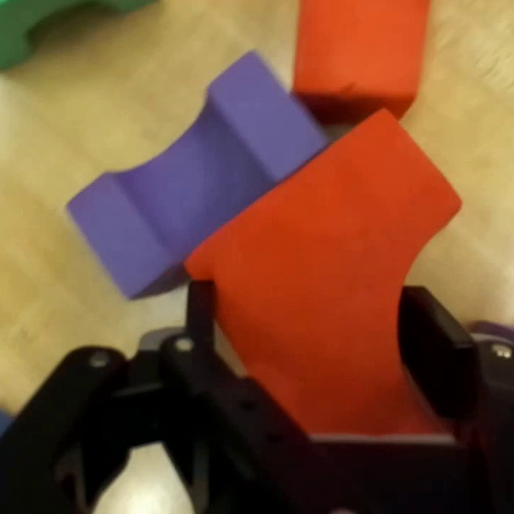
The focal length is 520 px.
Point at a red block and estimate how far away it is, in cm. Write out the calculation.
Location: (362, 36)
Endpoints: (295, 61), (422, 61)
Size in the image = 422 - 295 = 127 px
True size ≈ 3.7 cm
Depth = focal length * true size / size in the image = 520 * 3.7 / 127 = 15.1 cm
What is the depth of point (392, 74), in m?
0.152
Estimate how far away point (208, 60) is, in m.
0.196
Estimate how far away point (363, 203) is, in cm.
14.9
